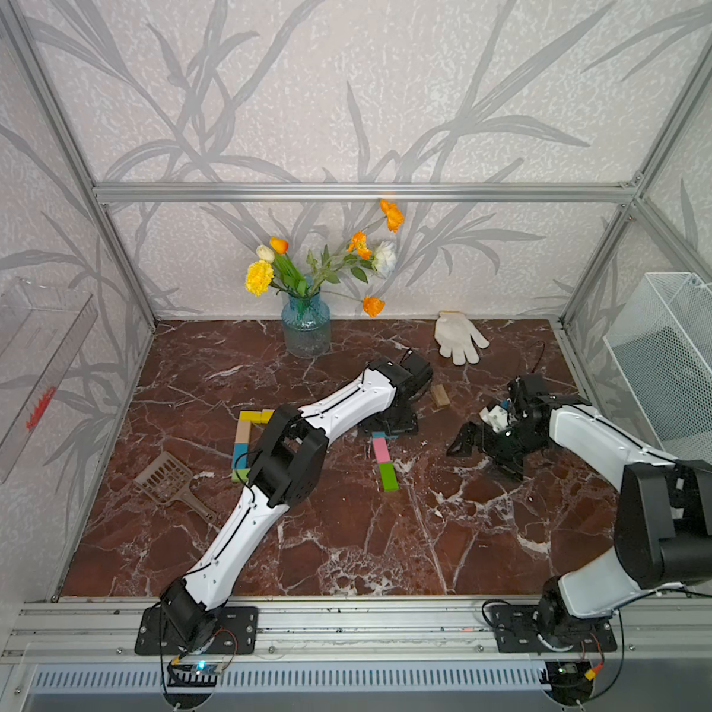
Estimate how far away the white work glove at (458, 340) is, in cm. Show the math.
Edge pixels: (438, 317), (477, 362)
True size ≈ 16.9 cm
Size in pixels = √((477 - 438)² + (362 - 317)²) = 60 px
Focal length ≈ 440 px
Depth = focal length · true size / size in pixels = 440 · 16.9 / 60 = 123.9 cm
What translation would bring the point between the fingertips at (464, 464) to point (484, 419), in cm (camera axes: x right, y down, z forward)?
4.0, -9.2, -0.1
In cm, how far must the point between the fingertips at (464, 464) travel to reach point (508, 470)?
10.1
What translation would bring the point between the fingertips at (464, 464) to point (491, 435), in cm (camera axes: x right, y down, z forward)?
3.1, -7.3, -6.8
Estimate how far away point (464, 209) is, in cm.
102.7
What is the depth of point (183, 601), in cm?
65.3
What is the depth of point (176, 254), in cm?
110.6
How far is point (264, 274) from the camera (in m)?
0.921
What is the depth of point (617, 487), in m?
0.513
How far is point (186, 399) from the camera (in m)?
1.068
